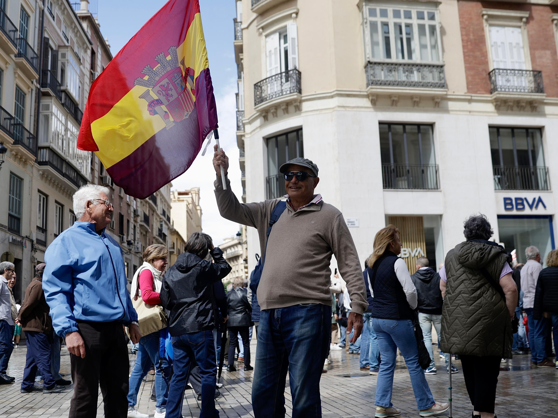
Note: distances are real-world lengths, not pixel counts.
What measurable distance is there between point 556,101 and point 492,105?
2707mm

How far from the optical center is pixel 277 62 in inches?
910

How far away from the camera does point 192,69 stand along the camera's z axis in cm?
593

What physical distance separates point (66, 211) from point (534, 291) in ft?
92.8

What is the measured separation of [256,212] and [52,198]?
97.9 ft

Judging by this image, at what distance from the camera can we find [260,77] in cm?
2358

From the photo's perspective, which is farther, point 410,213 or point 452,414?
point 410,213

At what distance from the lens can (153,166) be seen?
223 inches

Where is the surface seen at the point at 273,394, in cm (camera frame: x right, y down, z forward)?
(-4, 122, 399)

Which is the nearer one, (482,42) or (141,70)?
(141,70)

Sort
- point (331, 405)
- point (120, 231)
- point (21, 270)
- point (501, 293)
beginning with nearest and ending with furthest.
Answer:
point (501, 293) → point (331, 405) → point (21, 270) → point (120, 231)

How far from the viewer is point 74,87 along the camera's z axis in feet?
119

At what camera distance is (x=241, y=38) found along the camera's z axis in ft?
94.9

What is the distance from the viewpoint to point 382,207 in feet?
70.7

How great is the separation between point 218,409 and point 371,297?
89.4 inches

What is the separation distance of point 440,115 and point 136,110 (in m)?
18.7

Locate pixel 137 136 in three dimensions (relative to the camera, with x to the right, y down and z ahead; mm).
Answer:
(-1324, -677, 5647)

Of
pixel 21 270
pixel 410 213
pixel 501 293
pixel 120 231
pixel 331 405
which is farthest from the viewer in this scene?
pixel 120 231

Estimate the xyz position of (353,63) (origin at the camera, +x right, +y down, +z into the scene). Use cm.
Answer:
(268, -523, 2231)

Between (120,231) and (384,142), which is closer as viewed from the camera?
(384,142)

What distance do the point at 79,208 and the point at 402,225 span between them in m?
18.6

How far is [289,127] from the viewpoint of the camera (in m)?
22.4

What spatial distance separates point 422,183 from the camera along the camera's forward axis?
22.5 meters
